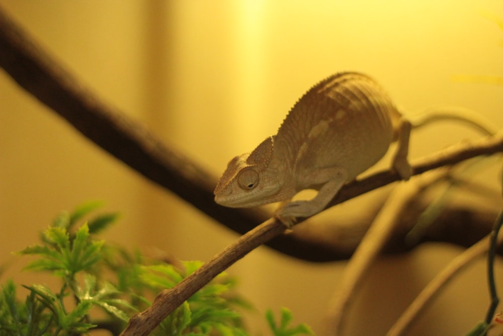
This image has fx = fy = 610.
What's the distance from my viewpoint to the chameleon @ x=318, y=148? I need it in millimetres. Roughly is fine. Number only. 260
